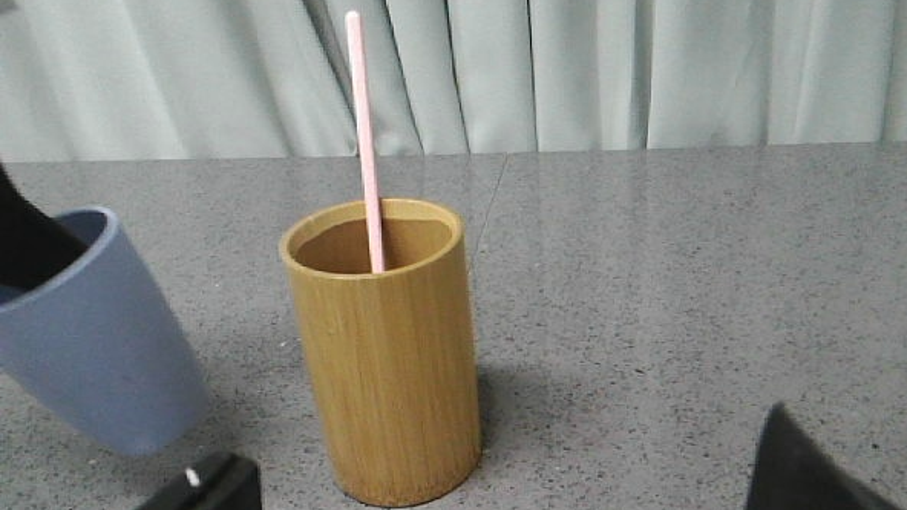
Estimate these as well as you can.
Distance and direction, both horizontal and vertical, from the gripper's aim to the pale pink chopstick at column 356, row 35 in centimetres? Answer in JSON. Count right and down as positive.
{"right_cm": -6.1, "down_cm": -6.0}
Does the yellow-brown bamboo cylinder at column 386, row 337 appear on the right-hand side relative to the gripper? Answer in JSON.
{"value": false}
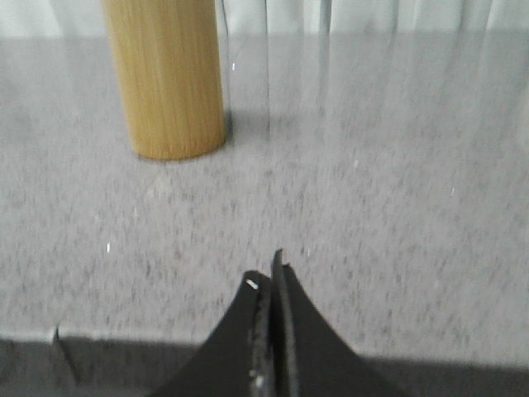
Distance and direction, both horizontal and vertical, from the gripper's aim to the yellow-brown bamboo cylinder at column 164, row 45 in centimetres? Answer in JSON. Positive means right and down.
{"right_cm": -7.0, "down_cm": -6.5}
